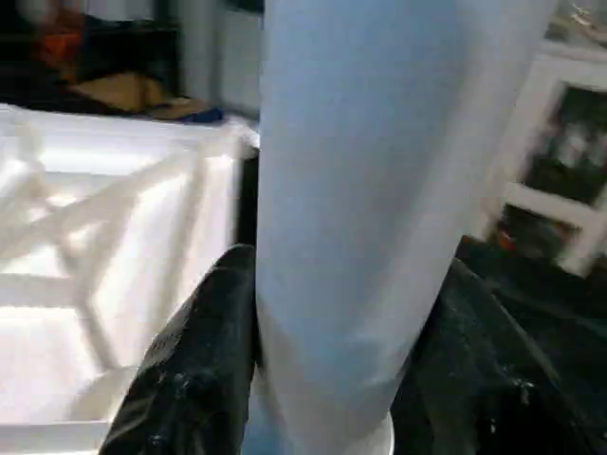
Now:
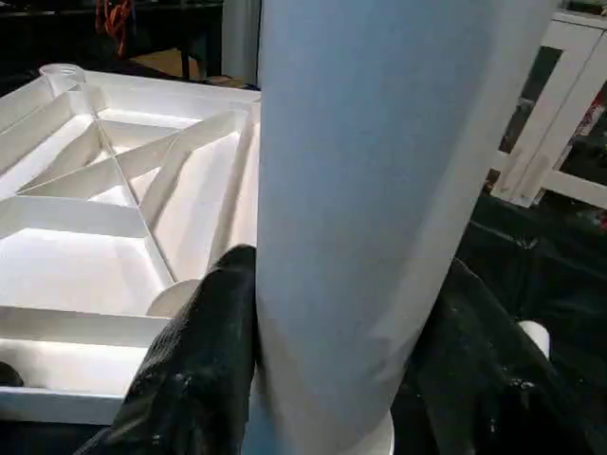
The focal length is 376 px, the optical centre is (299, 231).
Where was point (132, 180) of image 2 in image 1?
[67, 241]
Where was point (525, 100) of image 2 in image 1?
hidden
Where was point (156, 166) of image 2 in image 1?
[95, 222]
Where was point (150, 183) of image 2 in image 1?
[86, 245]
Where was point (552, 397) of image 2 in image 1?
on the gripper
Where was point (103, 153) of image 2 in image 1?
[37, 208]
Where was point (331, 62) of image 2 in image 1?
out of view
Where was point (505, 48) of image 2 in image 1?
on the gripper
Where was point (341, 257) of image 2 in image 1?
out of view
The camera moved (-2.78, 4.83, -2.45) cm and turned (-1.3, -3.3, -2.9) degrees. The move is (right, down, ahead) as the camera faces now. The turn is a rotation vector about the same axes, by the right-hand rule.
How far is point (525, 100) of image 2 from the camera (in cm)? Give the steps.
In image 1: hidden, so can't triangulate
Depth by eye ≈ 103.2 cm
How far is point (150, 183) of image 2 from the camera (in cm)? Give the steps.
In image 1: (86, 245)
Lens distortion: small
With the camera's turn undone = (86, 245) rotated by (1.3, 3.3, 2.9) degrees = (114, 226)
Disparity in y = 226 - 183 = 43 px
Pixels from centre = 226 - 231 = -5 px
Depth = (focal length * move down - pixels from centre * move ahead) / disparity = (376 * 4.83 - (-5) * (-2.45)) / 43 = (1816.08 - 12.25) / 43 = 1803.83 / 43 = 41.9 cm
